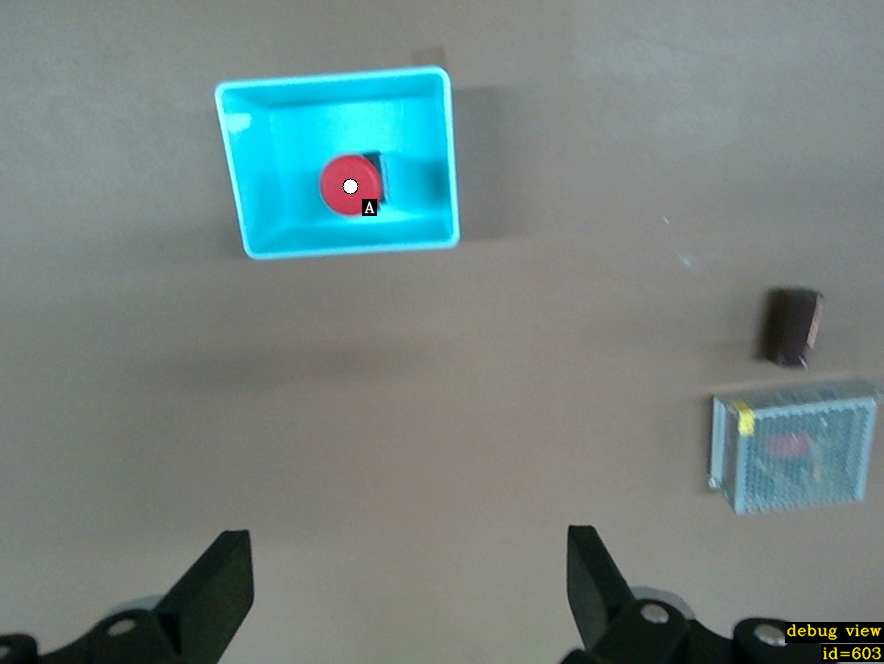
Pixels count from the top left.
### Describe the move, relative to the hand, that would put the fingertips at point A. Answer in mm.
Estimate: 50 mm to the left, 141 mm up and 179 mm forward.

